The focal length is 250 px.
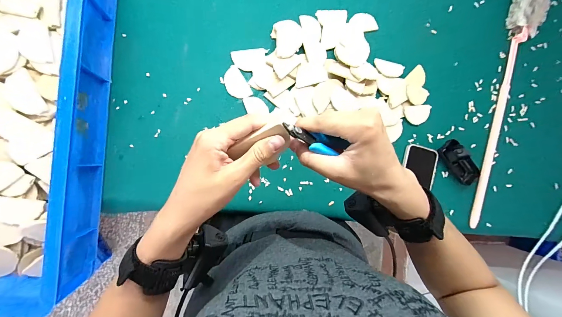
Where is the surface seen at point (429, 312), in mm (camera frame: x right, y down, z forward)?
(115, 118, 189)

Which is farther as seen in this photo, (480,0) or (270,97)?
(480,0)

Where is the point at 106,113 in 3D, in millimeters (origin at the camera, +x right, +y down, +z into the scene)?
(-334, -86, 470)

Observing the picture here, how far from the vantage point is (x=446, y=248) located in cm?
26.6

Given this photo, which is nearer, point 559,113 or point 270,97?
point 270,97

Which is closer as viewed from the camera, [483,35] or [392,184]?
[392,184]

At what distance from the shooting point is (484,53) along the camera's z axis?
0.599 metres

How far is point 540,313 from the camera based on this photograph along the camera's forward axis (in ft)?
2.055

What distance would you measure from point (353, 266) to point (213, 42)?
48.7 centimetres

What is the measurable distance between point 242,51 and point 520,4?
0.673 meters

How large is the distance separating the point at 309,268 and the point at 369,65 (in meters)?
0.468

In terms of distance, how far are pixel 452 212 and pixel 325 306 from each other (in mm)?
520

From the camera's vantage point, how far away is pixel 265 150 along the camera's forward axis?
0.721 feet

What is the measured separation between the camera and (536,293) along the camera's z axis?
2.073ft

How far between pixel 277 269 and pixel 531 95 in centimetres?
77.8

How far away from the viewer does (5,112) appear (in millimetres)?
371

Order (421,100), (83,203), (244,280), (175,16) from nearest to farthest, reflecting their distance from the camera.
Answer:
(244,280)
(83,203)
(175,16)
(421,100)

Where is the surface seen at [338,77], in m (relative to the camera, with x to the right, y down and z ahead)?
(0.126, -0.175, 0.533)

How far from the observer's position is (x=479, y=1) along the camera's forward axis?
603mm

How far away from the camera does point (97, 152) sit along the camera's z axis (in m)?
0.460

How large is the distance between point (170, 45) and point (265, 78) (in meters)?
0.203

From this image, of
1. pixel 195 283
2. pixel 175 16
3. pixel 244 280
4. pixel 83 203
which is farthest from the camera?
pixel 175 16

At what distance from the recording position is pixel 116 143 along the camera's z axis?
478mm
